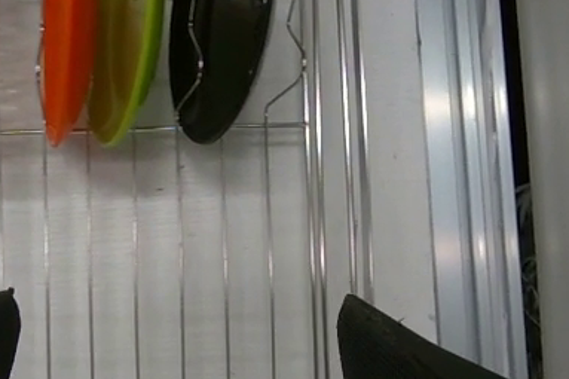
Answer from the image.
To slide the dish rack at (179, 271) toward the centre of the photo, which side of it should I push, right or left? Left
Which direction, right or left, would you tug the dish rack at (179, 271) to get it farther from the middle of the image? Left
